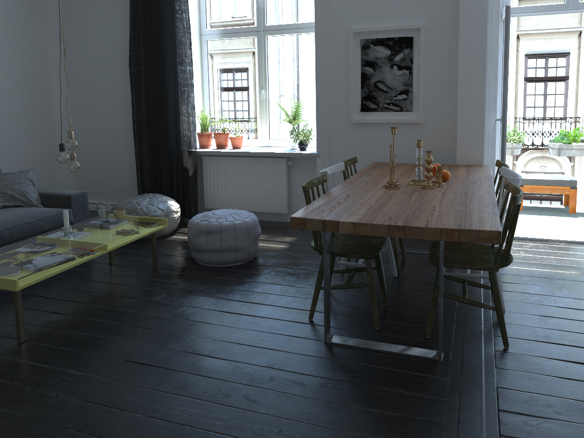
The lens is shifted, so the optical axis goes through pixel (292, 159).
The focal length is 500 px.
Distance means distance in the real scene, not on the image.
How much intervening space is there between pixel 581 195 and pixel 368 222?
438 inches

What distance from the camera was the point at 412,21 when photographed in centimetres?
459

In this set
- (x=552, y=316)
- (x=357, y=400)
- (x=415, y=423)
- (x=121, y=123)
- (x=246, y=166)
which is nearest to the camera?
(x=415, y=423)

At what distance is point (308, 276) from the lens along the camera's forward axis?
12.3 ft

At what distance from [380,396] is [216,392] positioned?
74 cm

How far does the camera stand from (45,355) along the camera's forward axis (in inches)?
105

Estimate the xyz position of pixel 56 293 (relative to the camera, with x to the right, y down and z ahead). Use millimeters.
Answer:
(-1644, 940, 3501)

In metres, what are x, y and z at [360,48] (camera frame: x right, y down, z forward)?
(0.65, -1.05, 4.78)

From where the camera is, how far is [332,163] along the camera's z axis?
16.5 ft

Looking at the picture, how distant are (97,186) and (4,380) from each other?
152 inches

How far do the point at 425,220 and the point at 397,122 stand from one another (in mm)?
2334

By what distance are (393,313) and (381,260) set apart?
361 mm

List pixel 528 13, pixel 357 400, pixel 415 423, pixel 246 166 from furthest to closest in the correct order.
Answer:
pixel 246 166 → pixel 528 13 → pixel 357 400 → pixel 415 423

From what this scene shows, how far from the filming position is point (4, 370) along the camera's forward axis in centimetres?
252

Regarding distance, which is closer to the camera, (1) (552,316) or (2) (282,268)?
(1) (552,316)

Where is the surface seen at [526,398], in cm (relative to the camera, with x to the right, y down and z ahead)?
(103, 105, 221)

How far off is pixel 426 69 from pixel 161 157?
293 cm

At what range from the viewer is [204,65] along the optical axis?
5913 millimetres

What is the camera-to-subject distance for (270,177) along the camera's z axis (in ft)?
17.4

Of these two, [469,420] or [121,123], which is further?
[121,123]

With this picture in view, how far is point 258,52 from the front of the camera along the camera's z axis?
223 inches

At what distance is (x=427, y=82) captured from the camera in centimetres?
461

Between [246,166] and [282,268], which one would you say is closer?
[282,268]
